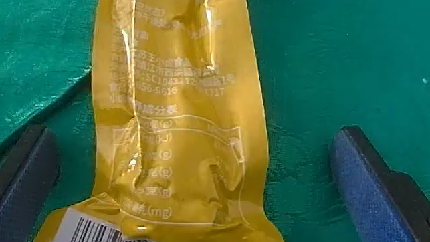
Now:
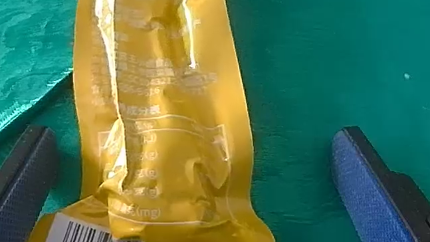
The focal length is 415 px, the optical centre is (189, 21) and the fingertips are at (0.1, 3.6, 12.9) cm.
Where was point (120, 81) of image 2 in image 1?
[138, 79]
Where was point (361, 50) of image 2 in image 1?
[377, 53]
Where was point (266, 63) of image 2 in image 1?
[282, 65]
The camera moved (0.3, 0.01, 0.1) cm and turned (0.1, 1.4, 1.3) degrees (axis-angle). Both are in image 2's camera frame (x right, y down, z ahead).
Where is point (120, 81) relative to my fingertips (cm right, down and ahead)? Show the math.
In image 1: (138, 79)
Lens distortion: too large to triangulate
Depth by eye ≈ 10.9 cm
Right of the camera = (x - centre x) * depth / focal length = (120 - 189) * 10.9 / 415 = -1.8 cm
Down from the camera = (y - centre y) * depth / focal length = (81 - 21) * 10.9 / 415 = 1.6 cm
From the fingertips = (right, down, depth) - fingertips = (-1.8, 1.6, 10.9) - (0.1, 3.6, 12.9) = (-1.9, -2.0, -2.0) cm
Between the fingers? no
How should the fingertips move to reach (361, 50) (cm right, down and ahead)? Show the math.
In image 1: (377, 53)
Lens distortion: too large to triangulate
Depth by eye ≈ 13.9 cm
Right of the camera ≈ 6.1 cm
Down from the camera ≈ 1.1 cm
From the fingertips = (right, down, depth) - fingertips = (6.1, 1.1, 13.9) - (0.1, 3.6, 12.9) = (6.0, -2.5, 1.0) cm
Between the fingers? no
